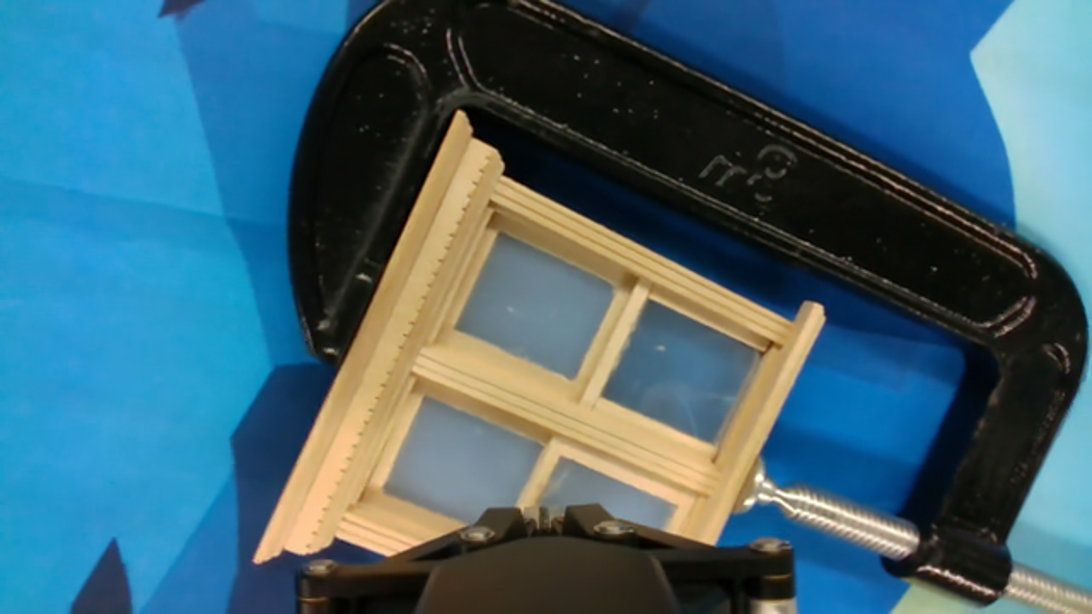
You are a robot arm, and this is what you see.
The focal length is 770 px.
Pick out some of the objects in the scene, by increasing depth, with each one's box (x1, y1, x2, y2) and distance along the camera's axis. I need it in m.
1. black metal C-clamp: [290, 0, 1087, 604], 0.252 m
2. wooden miniature window: [256, 114, 824, 561], 0.280 m

